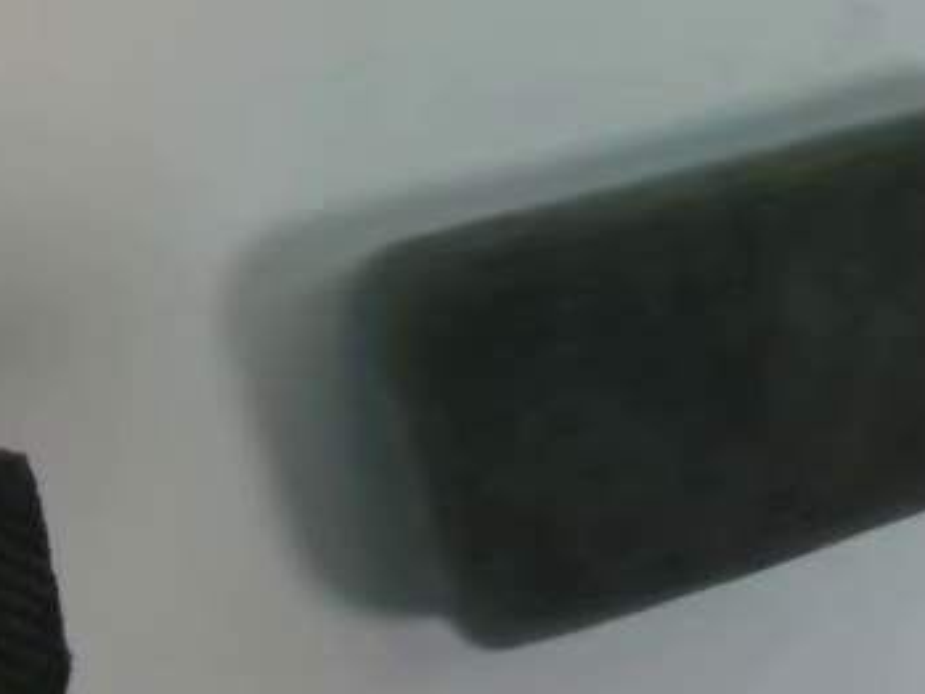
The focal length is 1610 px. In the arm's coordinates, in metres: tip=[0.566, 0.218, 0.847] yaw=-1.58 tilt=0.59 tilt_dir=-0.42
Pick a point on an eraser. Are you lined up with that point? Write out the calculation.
Eraser: at (769, 353)
Spot straight below the gripper: (526, 477)
Error right in the image ≈ 0.033 m
Error up in the image ≈ 0.015 m
Image right, in the arm's axes = (cos(yaw), sin(yaw)) = (cos(-1.58), sin(-1.58)) = (-0.009, -1.000)
Image up, in the arm's axes = (-sin(yaw), cos(yaw)) = (1.000, -0.009)
Move = error right · image right + error up · image up = 0.033 · (-0.009, -1.000) + 0.015 · (1.000, -0.009) = (0.015, -0.033) m
Goal = tip + move = (0.566, 0.218) + (0.015, -0.033) = (0.581, 0.185) m
Length of the move = √(0.015² + (-0.033)²) = 0.036 m
Lined up (within 0.02 m)? 0.036 ≥ 0.02, so no
